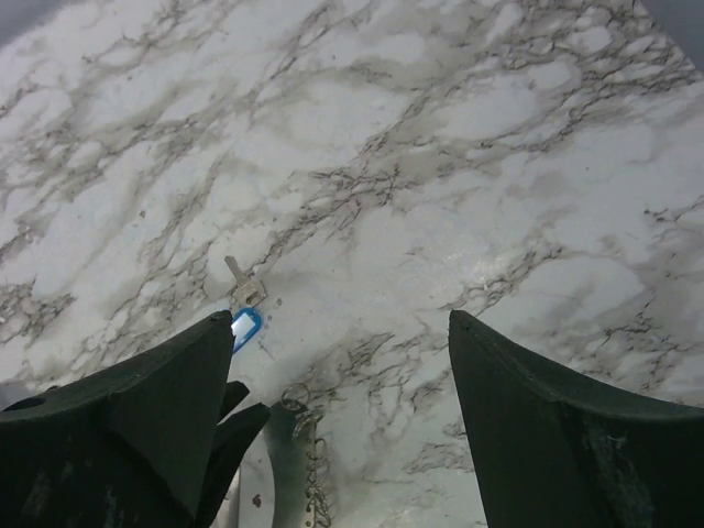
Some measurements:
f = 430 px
Q1. Tell me how far the end effector's fingertips are from the blue tag at (245, 321). (Unit: cm) Format: JSON
A1. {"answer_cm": 23.2}

